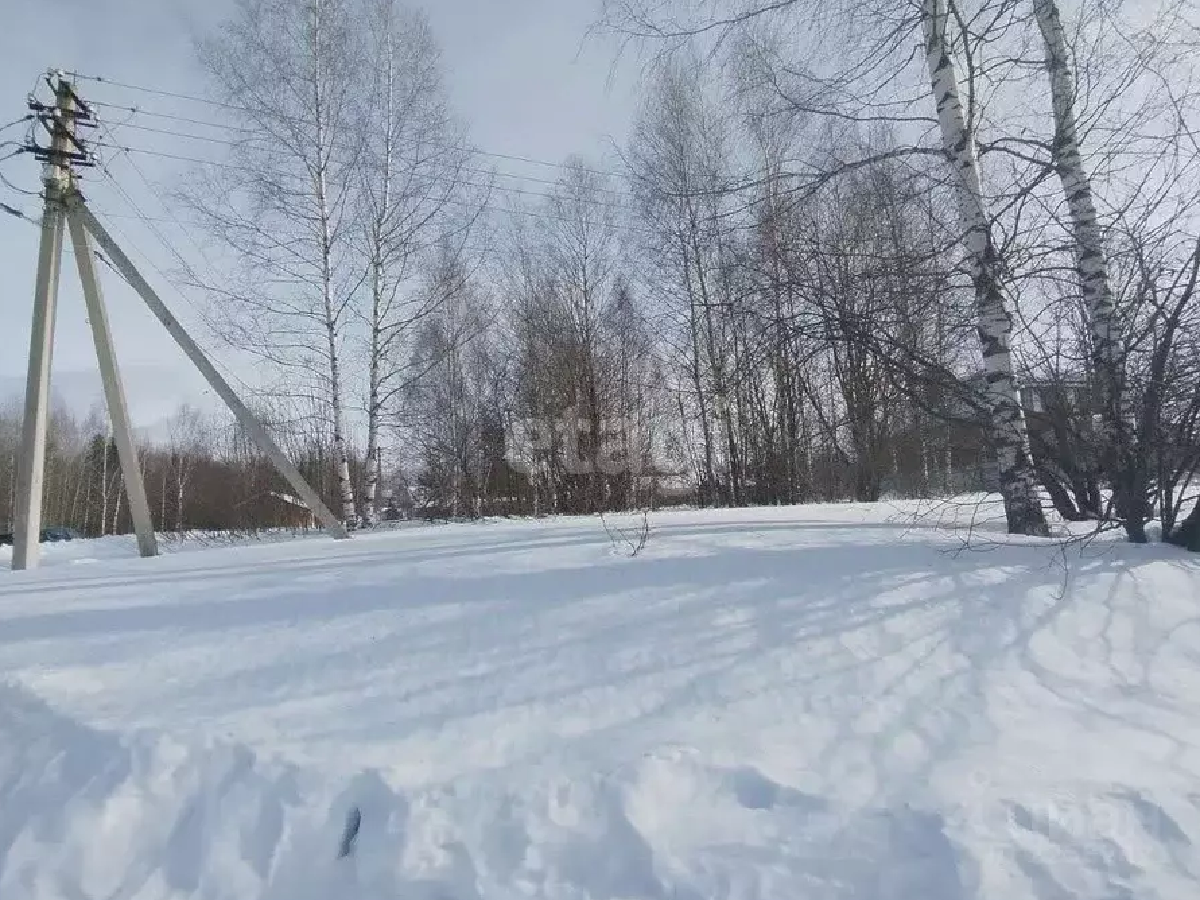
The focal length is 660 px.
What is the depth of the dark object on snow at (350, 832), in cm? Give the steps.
Edge pixels: (357, 806), (344, 858)
Real size ≈ 18.4 cm
Size in the image = √((357 − 344)² + (858 − 806)²) = 54 px
Distance from the camera = focal length × real size ÷ size in the image = 660 × 18.4 ÷ 54 = 224.9 cm
